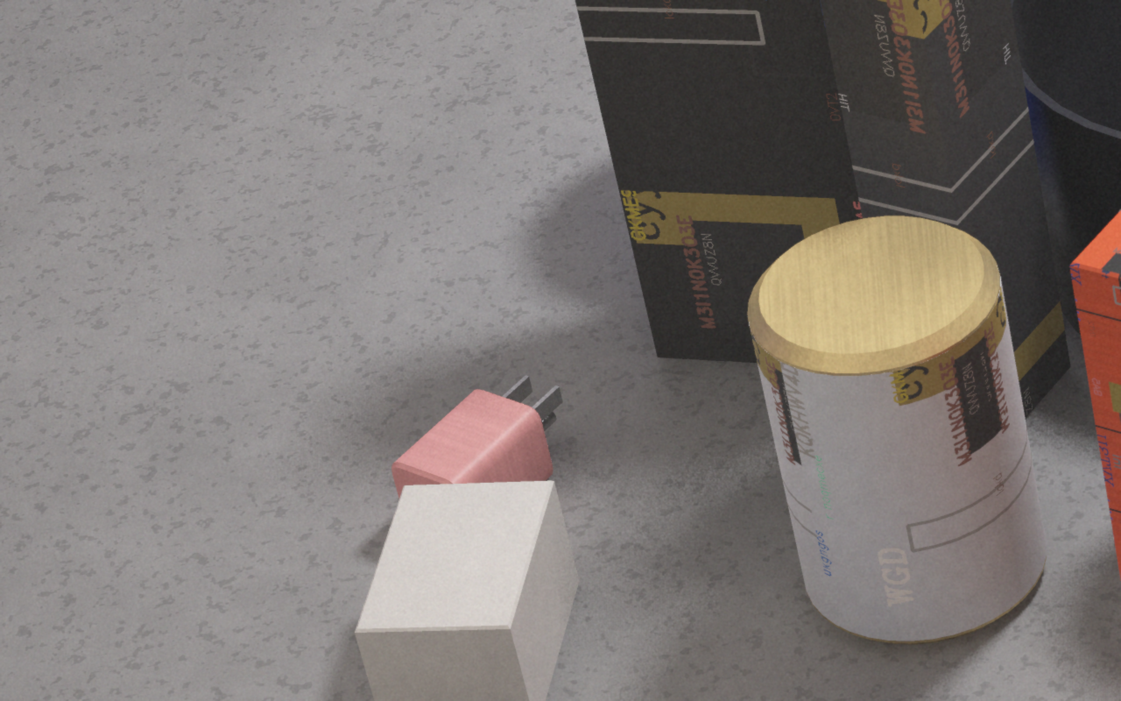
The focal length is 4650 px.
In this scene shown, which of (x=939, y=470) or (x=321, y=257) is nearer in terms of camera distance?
(x=939, y=470)

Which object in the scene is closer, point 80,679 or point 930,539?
point 930,539

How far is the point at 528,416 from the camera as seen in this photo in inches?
57.76

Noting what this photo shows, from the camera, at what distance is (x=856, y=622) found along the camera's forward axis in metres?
1.384

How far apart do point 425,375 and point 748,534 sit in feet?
0.497

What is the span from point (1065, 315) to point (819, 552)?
0.165 m

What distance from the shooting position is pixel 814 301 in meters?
1.345

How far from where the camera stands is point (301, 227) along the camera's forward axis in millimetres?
1627

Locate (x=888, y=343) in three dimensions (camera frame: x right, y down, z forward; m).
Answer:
(0.093, -0.002, 1.323)

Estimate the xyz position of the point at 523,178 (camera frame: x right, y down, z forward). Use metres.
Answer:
(-0.013, -0.060, 1.625)

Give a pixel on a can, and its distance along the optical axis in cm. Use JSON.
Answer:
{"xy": [899, 428], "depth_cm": 133.2}

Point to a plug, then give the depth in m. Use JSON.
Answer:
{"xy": [484, 442], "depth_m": 1.459}

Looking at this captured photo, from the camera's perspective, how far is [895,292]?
52.81 inches

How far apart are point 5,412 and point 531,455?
0.206 meters

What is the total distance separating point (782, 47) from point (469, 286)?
19.5 centimetres

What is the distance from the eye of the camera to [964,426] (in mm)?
1339

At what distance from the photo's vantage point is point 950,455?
134.2 cm

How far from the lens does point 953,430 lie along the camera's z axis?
1.338 meters

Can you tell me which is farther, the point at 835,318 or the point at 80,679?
the point at 80,679
